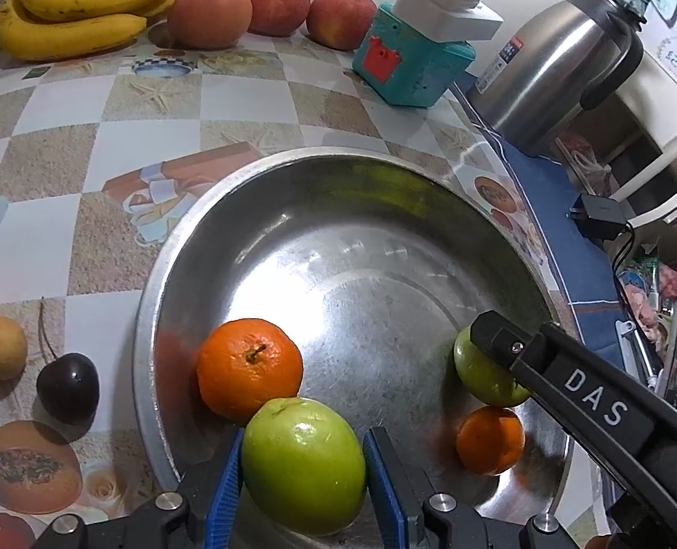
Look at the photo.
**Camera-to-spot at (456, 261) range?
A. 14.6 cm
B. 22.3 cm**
B

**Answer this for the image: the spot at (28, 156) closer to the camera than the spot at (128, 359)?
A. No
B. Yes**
A

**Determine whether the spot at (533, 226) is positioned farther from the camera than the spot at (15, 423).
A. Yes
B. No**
A

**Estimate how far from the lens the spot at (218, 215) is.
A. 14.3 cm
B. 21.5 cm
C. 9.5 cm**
A

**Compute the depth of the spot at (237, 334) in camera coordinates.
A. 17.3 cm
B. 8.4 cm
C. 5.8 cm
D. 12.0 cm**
D

